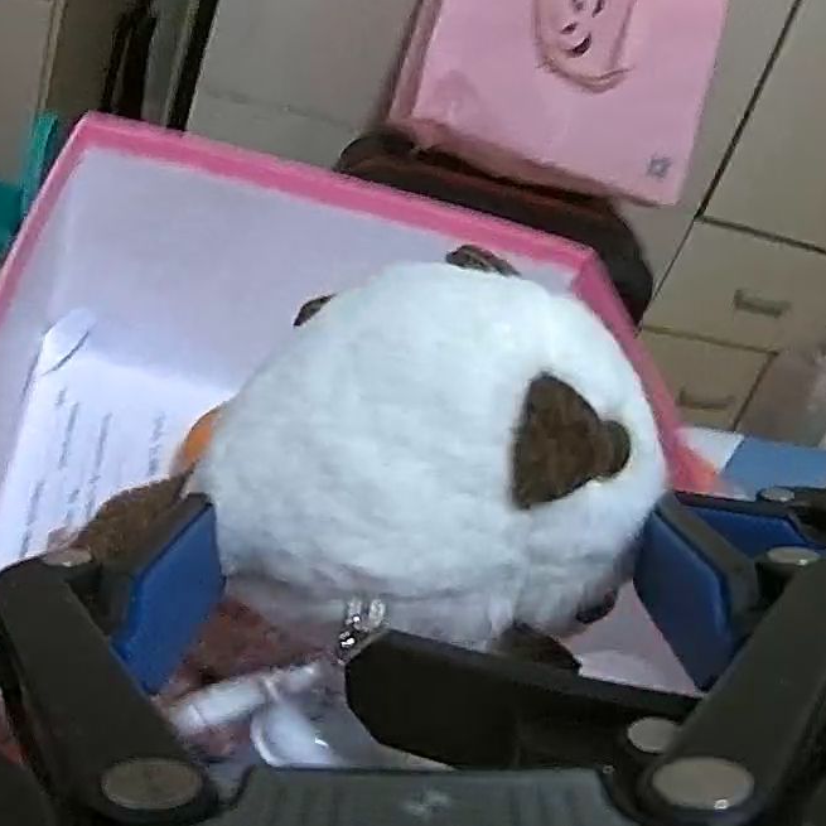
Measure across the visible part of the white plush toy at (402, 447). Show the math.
Physical size: about 7.4 cm
Opposite edges: (213, 426), (669, 479)
Apparent size = sqrt((669 - 213)^2 + (479 - 426)^2) = 459 px
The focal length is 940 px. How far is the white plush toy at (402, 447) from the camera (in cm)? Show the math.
Distance from the camera = focal length * physical size / apparent size = 940 * 7.4 / 459 = 15.2 cm
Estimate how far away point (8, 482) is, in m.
0.302
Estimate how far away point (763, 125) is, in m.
1.177
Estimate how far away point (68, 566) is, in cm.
10.2
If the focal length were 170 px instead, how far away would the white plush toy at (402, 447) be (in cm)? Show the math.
Distance from the camera = focal length * physical size / apparent size = 170 * 7.4 / 459 = 2.7 cm
